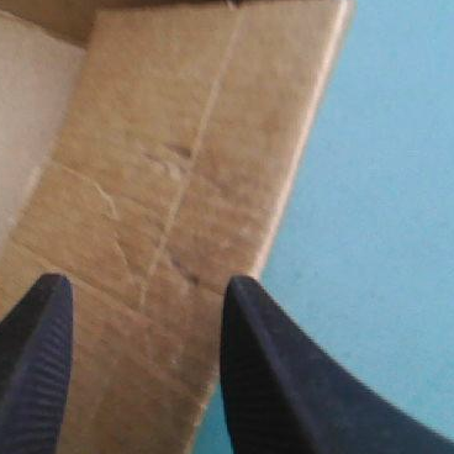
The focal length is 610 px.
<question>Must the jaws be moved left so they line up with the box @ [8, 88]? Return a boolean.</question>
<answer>True</answer>
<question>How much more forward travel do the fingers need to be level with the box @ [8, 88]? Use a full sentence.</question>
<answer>To be level with the box @ [8, 88], the gripper must still advance 16.2 cm.</answer>
